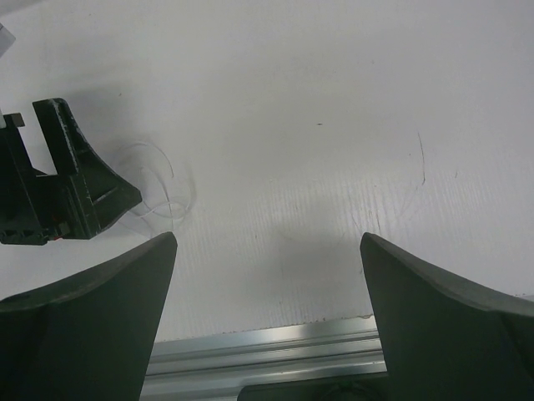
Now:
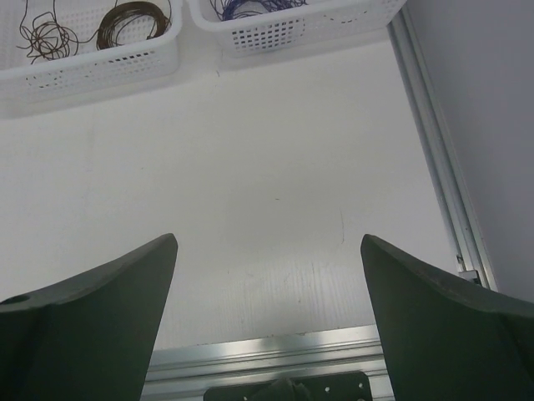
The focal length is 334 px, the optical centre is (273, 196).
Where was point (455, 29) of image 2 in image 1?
out of view
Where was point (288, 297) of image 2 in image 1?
[343, 265]
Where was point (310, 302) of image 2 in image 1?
hidden
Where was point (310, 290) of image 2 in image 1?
hidden
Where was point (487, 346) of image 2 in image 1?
on the gripper
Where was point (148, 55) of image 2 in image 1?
out of view
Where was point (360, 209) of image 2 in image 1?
[450, 128]
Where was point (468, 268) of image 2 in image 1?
out of view
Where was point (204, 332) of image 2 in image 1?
[231, 314]
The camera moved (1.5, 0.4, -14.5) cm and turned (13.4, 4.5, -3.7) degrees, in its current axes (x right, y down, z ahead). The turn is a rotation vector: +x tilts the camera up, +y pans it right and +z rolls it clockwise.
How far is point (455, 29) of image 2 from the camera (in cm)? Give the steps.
Same point in image 1: out of view, so can't triangulate
Estimated depth ≈ 49.9 cm
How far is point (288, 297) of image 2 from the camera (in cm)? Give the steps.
Same point in image 1: (343, 265)
Lens distortion: small
Without the rotation = (343, 265) rotated by (-13.4, -4.5, 3.7) degrees = (313, 355)
Parallax in y = 355 − 297 = 58 px
Pixels from centre = 355 − 196 = 159 px
Depth = (focal length × move down − pixels from centre × move ahead) ÷ parallax = (334 × 0.4 − 159 × (-14.5)) ÷ 58 = (133.6 − (-2305.5)) ÷ 58 = 2439.1 ÷ 58 = 42.1 cm
